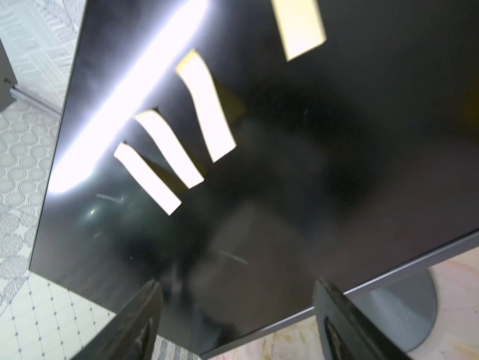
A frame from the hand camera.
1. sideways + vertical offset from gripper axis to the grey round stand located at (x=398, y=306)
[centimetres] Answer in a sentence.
The end effector points straight at the grey round stand after shifting 27.8 cm to the right and 25.0 cm down.
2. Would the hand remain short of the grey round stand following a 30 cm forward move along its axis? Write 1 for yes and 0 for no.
0
